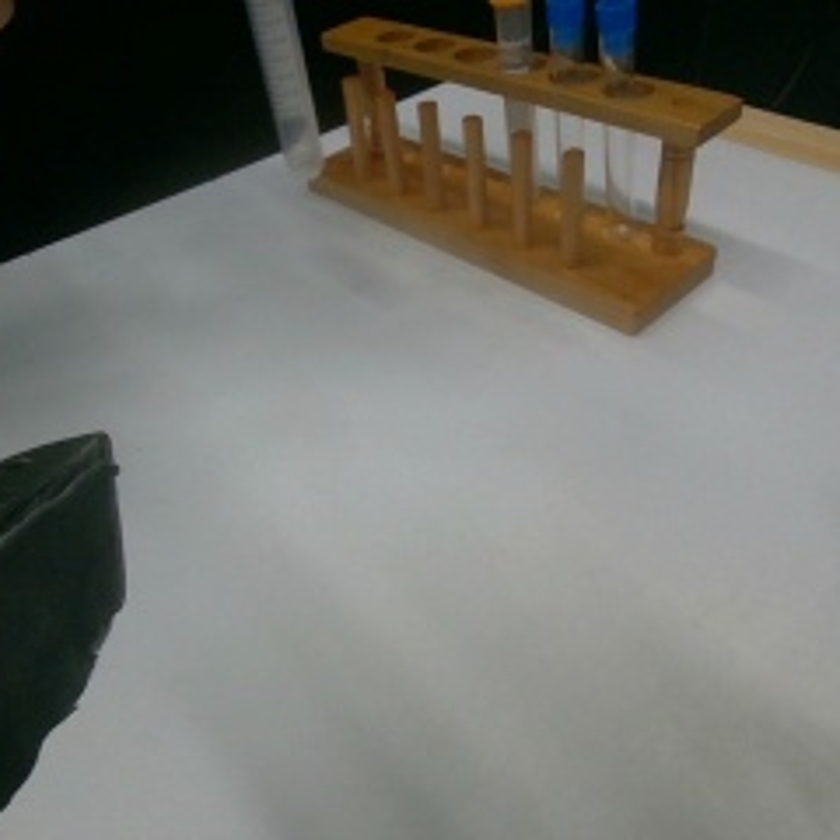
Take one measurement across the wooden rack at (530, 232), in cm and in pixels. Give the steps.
Real span ≈ 10.4 cm
Edges: (491, 271), (538, 56)
Apparent span = √((538 − 491)² + (271 − 56)²) = 220 px
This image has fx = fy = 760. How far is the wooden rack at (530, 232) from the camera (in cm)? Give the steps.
Distance from the camera = focal length × real span / apparent span = 760 × 10.4 / 220 = 35.9 cm
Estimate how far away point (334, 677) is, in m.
0.236
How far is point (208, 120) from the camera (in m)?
1.006
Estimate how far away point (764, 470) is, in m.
0.279
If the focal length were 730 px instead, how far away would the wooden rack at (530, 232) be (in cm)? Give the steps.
Distance from the camera = focal length × real span / apparent span = 730 × 10.4 / 220 = 34.5 cm
